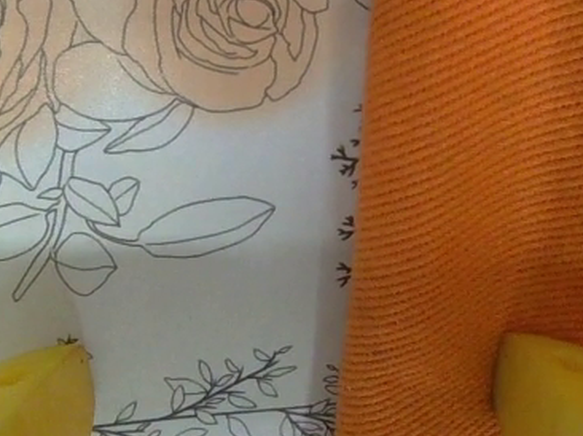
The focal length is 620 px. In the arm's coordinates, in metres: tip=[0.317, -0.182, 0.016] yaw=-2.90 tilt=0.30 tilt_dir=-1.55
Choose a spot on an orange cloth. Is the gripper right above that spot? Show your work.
Orange cloth: at (571, 167)
Spot straight below the gripper: (288, 361)
Gap right in the picture ≈ 0.039 m
Gap up in the picture ≈ 0.032 m
Picture right, in the arm's axes = (cos(yaw), sin(yaw)) = (cos(-2.90), sin(-2.90)) = (-0.971, -0.239)
Picture up, in the arm's axes = (-sin(yaw), cos(yaw)) = (0.239, -0.971)
Move = gap right × picture right + gap up × picture up = 0.039 × (-0.971, -0.239) + 0.032 × (0.239, -0.971) = (-0.030, -0.040) m
Goal = tip + move = (0.317, -0.182) + (-0.030, -0.040) = (0.287, -0.222) m
Distance to move = √((-0.030)² + (-0.040)²) = 0.050 m
Lined up (within 0.02 m)? 0.050 ≥ 0.02, so no
